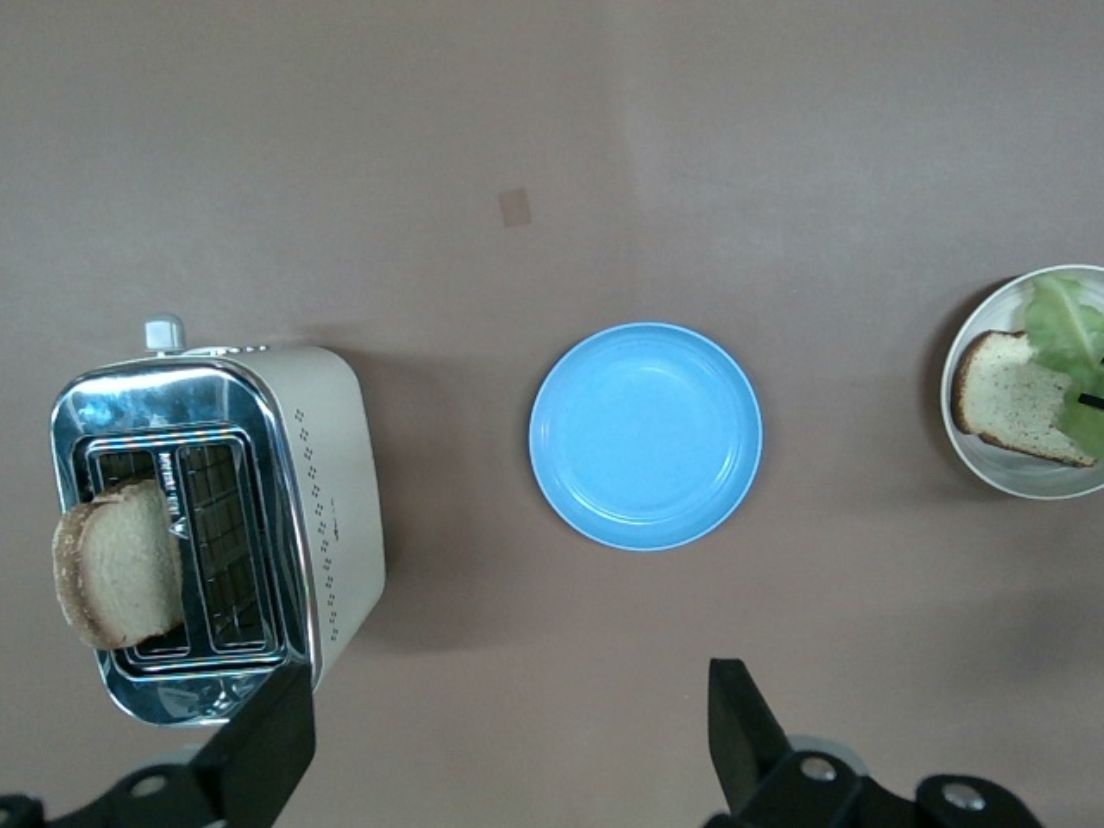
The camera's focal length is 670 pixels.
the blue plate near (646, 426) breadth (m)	0.199
